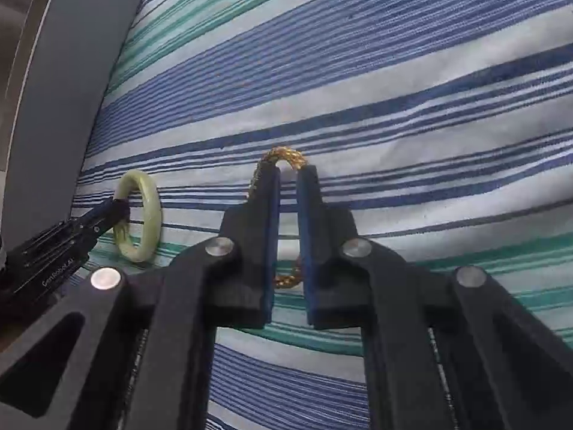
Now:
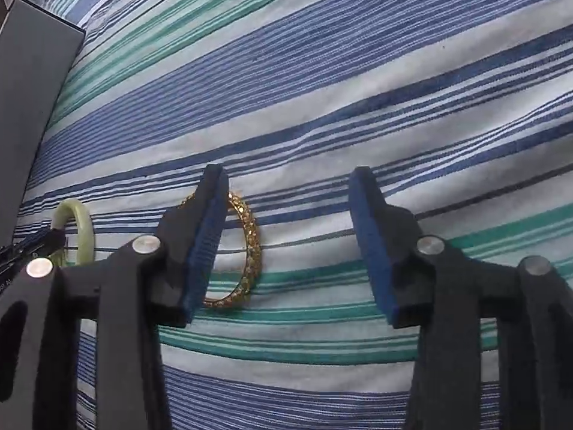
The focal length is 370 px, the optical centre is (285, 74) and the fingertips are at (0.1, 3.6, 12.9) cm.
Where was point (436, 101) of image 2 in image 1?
[567, 74]
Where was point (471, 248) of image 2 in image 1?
out of view
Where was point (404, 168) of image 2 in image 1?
[530, 149]
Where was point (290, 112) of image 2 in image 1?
[398, 79]
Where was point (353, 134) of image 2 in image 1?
[475, 108]
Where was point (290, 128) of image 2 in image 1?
[399, 97]
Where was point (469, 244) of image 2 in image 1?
out of view
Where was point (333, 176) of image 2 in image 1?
[450, 157]
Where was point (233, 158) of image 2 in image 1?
[330, 130]
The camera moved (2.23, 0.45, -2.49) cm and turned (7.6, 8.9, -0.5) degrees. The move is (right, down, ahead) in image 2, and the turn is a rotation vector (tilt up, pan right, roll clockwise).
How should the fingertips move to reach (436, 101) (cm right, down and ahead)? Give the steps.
In image 1: (567, 74)
Lens distortion: too large to triangulate
Estimated depth ≈ 14.4 cm
Right of the camera ≈ 6.3 cm
Down from the camera ≈ 1.1 cm
From the fingertips = (right, down, depth) - fingertips = (6.3, 1.1, 14.4) - (0.1, 3.6, 12.9) = (6.2, -2.5, 1.5) cm
Would the fingertips close on that exact spot? no
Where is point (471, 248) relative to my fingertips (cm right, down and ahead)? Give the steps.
In image 1: out of view, so can't triangulate
Estimated depth ≈ 11.5 cm
Right of the camera ≈ 7.0 cm
Down from the camera ≈ 6.5 cm
From the fingertips = (right, down, depth) - fingertips = (7.0, 6.5, 11.5) - (0.1, 3.6, 12.9) = (6.9, 2.9, -1.4) cm
Would the fingertips close on that exact spot? no
